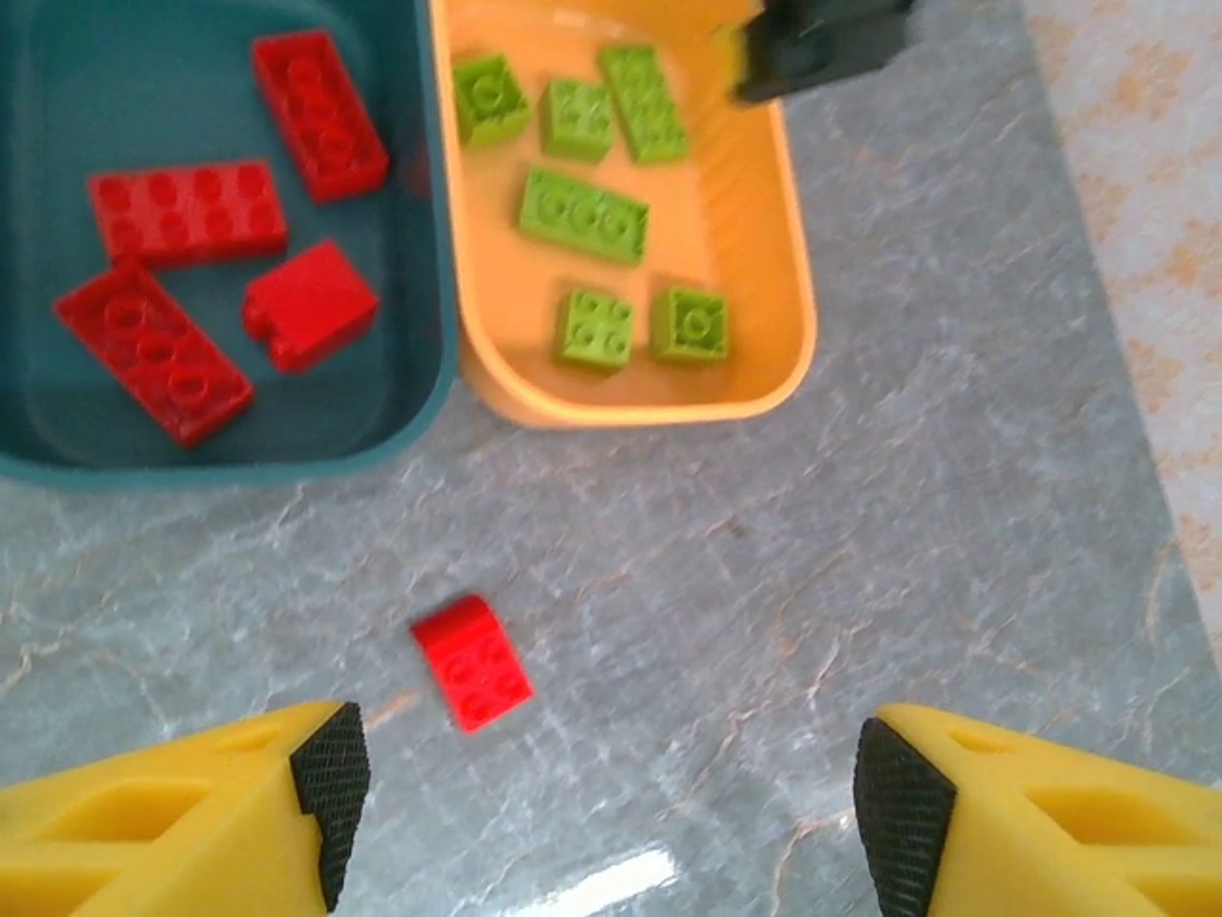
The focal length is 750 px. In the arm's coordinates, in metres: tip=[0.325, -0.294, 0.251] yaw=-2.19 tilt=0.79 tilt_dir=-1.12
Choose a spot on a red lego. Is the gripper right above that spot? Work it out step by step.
Red lego: at (128, 323)
Where the gripper would land: (364, 666)
Offset right in the image ≈ -0.093 m
Offset up in the image ≈ 0.124 m
Image right, in the arm's axes = (cos(yaw), sin(yaw)) = (cos(-2.19), sin(-2.19)) = (-0.580, -0.814)
Image up, in the arm's axes = (-sin(yaw), cos(yaw)) = (0.814, -0.580)
Move = offset right × image right + offset up × image up = -0.093 × (-0.580, -0.814) + 0.124 × (0.814, -0.580) = (0.155, 0.004) m
Target = tip + move = (0.325, -0.294) + (0.155, 0.004) = (0.480, -0.290) m
Distance to move = √(0.155² + 0.004²) = 0.155 m
Lined up (within 0.02 m)? 0.155 ≥ 0.02, so no
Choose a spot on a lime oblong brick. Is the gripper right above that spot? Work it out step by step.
Lime oblong brick: at (587, 218)
Where the gripper would land: (364, 666)
Offset right in the image ≈ 0.090 m
Offset up in the image ≈ 0.209 m
Image right, in the arm's axes = (cos(yaw), sin(yaw)) = (cos(-2.19), sin(-2.19)) = (-0.580, -0.814)
Image up, in the arm's axes = (-sin(yaw), cos(yaw)) = (0.814, -0.580)
Move = offset right × image right + offset up × image up = 0.090 × (-0.580, -0.814) + 0.209 × (0.814, -0.580) = (0.118, -0.194) m
Target = tip + move = (0.325, -0.294) + (0.118, -0.194) = (0.443, -0.488) m
Distance to move = √(0.118² + (-0.194)²) = 0.227 m
Lined up (within 0.02 m)? 0.227 ≥ 0.02, so no
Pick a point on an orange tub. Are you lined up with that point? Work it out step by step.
Orange tub: at (722, 209)
Where the gripper would land: (364, 666)
Offset right in the image ≈ 0.164 m
Offset up in the image ≈ 0.227 m
Image right, in the arm's axes = (cos(yaw), sin(yaw)) = (cos(-2.19), sin(-2.19)) = (-0.580, -0.814)
Image up, in the arm's axes = (-sin(yaw), cos(yaw)) = (0.814, -0.580)
Move = offset right × image right + offset up × image up = 0.164 × (-0.580, -0.814) + 0.227 × (0.814, -0.580) = (0.090, -0.265) m
Target = tip + move = (0.325, -0.294) + (0.090, -0.265) = (0.415, -0.559) m
Distance to move = √(0.090² + (-0.265)²) = 0.280 m
Lined up (within 0.02 m)? 0.280 ≥ 0.02, so no
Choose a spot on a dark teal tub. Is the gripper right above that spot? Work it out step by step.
Dark teal tub: at (125, 85)
Where the gripper would land: (364, 666)
Offset right in the image ≈ -0.109 m
Offset up in the image ≈ 0.232 m
Image right, in the arm's axes = (cos(yaw), sin(yaw)) = (cos(-2.19), sin(-2.19)) = (-0.580, -0.814)
Image up, in the arm's axes = (-sin(yaw), cos(yaw)) = (0.814, -0.580)
Move = offset right × image right + offset up × image up = -0.109 × (-0.580, -0.814) + 0.232 × (0.814, -0.580) = (0.252, -0.046) m
Target = tip + move = (0.325, -0.294) + (0.252, -0.046) = (0.577, -0.340) m
Distance to move = √(0.252² + (-0.046)²) = 0.256 m
Lined up (within 0.02 m)? 0.256 ≥ 0.02, so no
